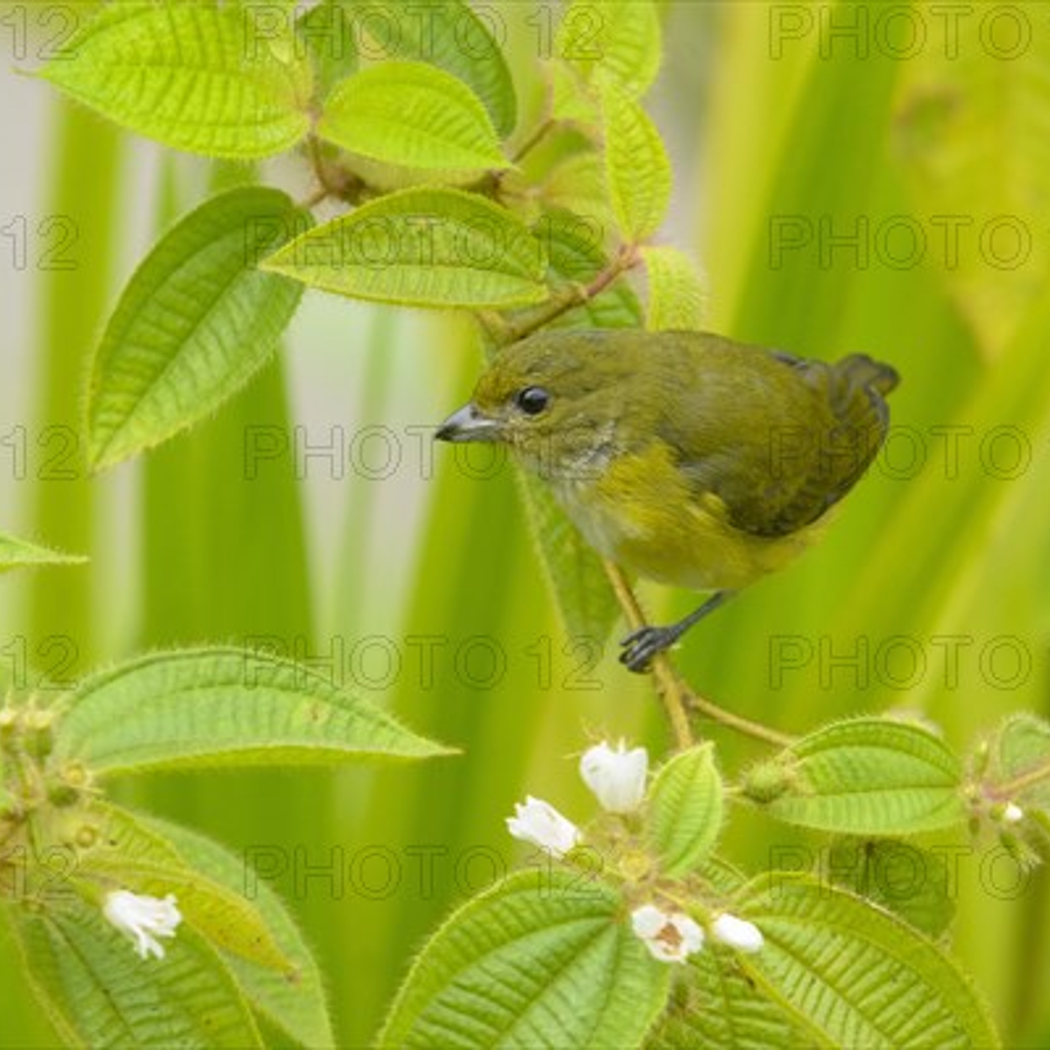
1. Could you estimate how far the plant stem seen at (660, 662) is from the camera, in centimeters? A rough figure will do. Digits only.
62
